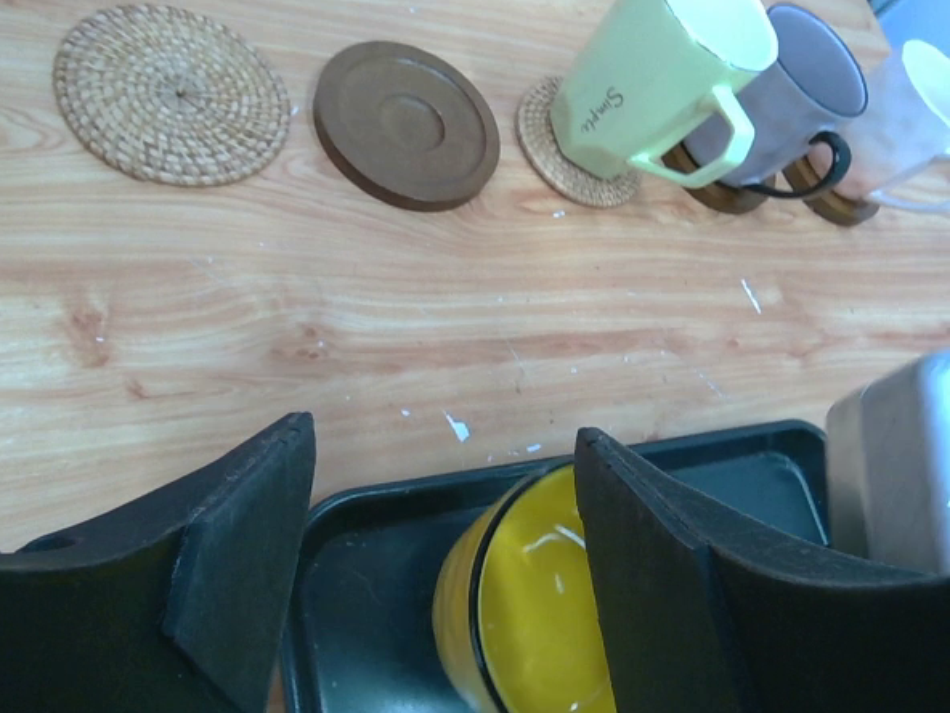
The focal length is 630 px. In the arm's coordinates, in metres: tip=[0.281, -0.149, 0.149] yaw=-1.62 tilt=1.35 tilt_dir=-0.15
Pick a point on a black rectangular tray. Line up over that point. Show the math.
Black rectangular tray: at (363, 675)
Going straight down, the gripper lands at: (329, 527)
Gap right in the image ≈ 0.024 m
Gap up in the image ≈ -0.053 m
Image right, in the arm's axes = (cos(yaw), sin(yaw)) = (cos(-1.62), sin(-1.62)) = (-0.049, -0.999)
Image up, in the arm's axes = (-sin(yaw), cos(yaw)) = (0.999, -0.049)
Move = gap right × image right + gap up × image up = 0.024 × (-0.049, -0.999) + (-0.053) × (0.999, -0.049) = (-0.054, -0.021) m
Goal = tip + move = (0.281, -0.149) + (-0.054, -0.021) = (0.227, -0.170) m
Distance to move = √((-0.054)² + (-0.021)²) = 0.058 m
Lined up already (within 0.02 m)? 0.058 ≥ 0.02, so no
